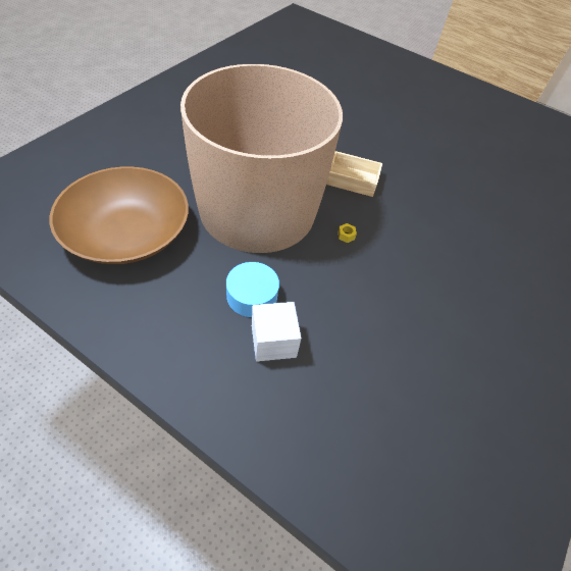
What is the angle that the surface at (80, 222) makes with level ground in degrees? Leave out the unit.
36
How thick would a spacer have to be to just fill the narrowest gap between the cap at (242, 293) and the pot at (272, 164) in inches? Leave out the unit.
1.2
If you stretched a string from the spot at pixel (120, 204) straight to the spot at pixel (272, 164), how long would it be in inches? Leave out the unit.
8.8
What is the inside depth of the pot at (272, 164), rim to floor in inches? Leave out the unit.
5.2
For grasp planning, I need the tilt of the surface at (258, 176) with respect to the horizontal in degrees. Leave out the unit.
89
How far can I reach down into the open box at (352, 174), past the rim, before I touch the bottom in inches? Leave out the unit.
0.7
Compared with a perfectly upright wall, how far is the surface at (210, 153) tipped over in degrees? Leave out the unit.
1
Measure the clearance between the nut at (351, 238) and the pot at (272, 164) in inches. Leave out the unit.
1.2
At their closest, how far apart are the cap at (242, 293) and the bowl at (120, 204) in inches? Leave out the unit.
2.7
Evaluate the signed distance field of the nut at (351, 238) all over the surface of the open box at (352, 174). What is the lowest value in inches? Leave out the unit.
2.7
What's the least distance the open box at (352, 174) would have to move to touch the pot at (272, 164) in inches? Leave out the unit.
1.1
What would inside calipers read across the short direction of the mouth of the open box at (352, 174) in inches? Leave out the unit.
1.6
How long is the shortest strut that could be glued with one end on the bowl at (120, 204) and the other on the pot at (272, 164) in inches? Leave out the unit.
0.4
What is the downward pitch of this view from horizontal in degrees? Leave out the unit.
54
